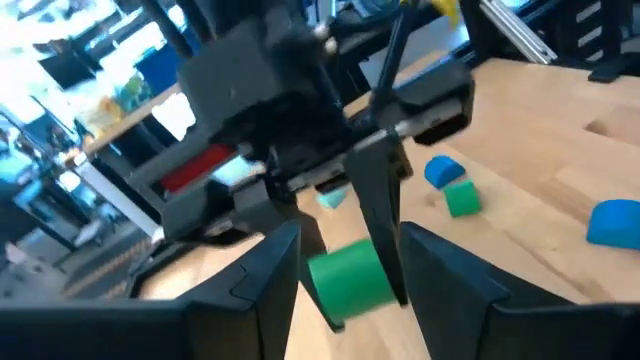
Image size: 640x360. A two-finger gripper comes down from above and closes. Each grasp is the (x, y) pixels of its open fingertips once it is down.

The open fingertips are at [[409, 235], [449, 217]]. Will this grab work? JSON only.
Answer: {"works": false, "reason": "misses"}

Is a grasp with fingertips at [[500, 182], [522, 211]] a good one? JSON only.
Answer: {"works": false, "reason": "misses"}

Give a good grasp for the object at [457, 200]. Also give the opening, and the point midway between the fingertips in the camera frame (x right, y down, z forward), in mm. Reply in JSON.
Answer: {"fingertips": [[433, 211], [494, 192]], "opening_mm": 61, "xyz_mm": [144, 20, 332]}

